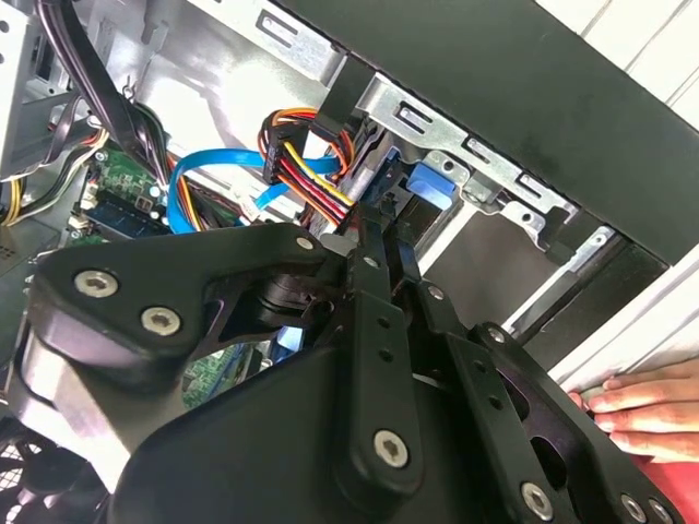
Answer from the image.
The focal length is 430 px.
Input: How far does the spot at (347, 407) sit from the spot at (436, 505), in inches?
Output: About 0.8in.
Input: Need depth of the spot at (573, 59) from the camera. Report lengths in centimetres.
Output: Approximately 11.9cm.
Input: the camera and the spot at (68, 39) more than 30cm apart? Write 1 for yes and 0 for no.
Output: 0
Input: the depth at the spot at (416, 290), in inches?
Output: The camera is 4.9in from the spot at (416, 290).
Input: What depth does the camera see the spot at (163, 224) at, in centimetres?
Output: Approximately 31.8cm.
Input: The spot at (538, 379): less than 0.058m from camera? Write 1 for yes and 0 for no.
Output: 0
